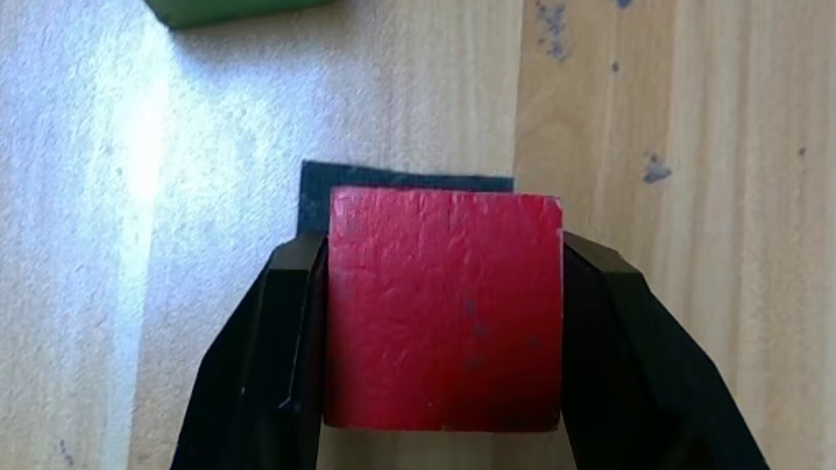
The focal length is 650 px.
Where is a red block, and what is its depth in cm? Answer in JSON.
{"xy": [442, 306], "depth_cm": 10.6}
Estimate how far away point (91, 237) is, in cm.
14.4
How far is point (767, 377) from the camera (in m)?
0.154
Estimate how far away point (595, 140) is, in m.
0.155
